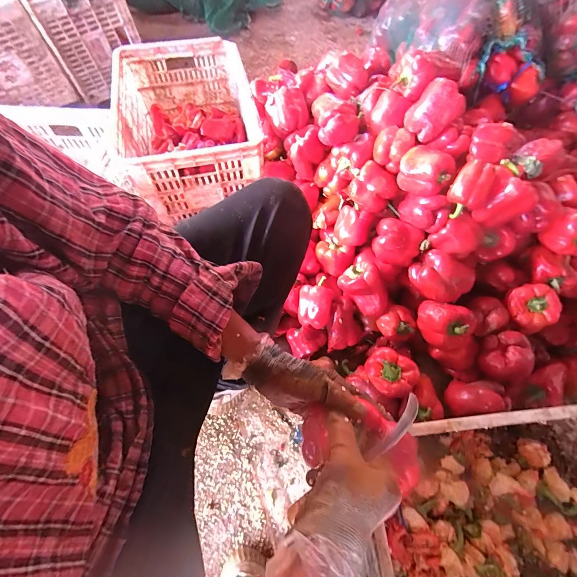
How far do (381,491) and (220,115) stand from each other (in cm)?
113.8

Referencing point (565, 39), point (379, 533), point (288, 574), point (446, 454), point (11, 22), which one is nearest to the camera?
point (288, 574)

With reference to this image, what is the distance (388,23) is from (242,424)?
1372mm

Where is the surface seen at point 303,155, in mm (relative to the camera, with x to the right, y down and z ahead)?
(37, -334, 752)

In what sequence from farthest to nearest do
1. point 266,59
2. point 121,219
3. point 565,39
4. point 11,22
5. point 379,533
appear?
point 266,59
point 11,22
point 565,39
point 379,533
point 121,219

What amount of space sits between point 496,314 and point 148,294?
671 mm

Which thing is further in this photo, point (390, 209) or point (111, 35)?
point (111, 35)

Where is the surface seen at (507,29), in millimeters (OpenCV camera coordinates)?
(596, -704, 816)

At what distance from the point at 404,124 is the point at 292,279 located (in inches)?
18.05

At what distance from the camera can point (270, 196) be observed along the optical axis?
39.9 centimetres

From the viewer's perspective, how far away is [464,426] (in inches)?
16.75

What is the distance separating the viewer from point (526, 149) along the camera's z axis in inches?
25.36

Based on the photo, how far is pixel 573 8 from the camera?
0.877 m

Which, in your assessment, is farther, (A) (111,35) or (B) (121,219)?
(A) (111,35)

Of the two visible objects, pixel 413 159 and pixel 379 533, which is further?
pixel 413 159

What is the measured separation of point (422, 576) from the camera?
0.511m

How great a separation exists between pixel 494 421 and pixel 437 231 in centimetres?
37.2

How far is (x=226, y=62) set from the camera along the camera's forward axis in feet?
3.180

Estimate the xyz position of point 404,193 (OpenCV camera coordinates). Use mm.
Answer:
(258, -211, 668)

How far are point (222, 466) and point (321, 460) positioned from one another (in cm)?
45.0

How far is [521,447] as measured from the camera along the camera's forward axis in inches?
25.01

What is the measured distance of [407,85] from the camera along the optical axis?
644 millimetres

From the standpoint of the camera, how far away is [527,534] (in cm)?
54.1
